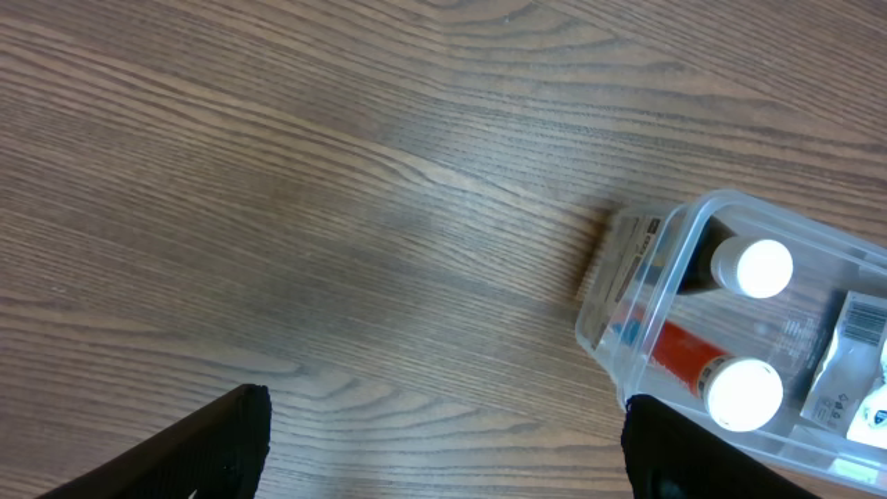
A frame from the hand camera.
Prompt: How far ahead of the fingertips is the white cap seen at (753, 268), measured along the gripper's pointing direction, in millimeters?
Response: 120

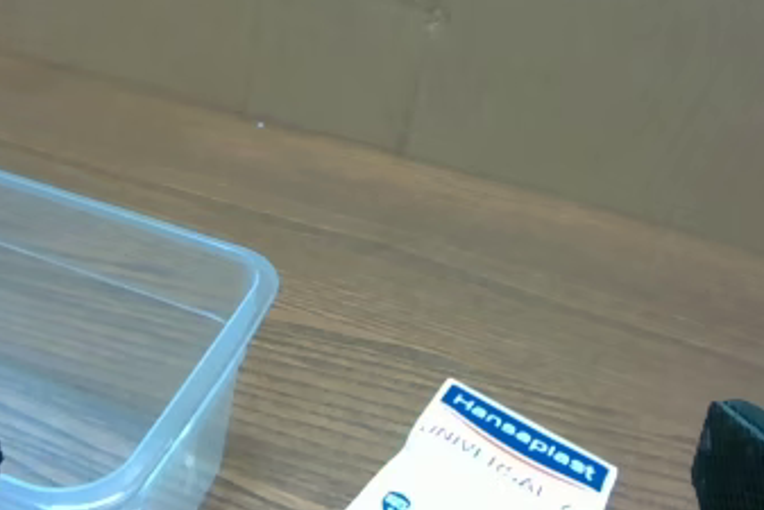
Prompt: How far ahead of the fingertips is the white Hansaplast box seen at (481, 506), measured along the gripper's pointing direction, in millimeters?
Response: 124

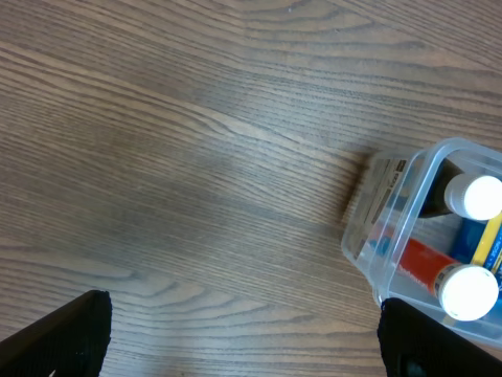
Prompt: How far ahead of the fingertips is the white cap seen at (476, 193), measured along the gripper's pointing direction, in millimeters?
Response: 121

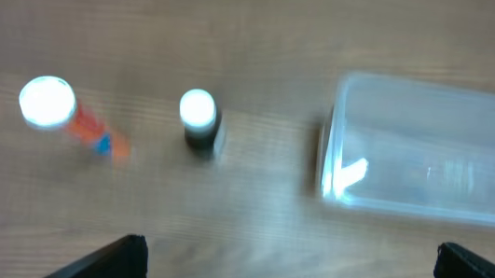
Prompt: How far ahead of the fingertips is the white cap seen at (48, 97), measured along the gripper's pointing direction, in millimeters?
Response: 143

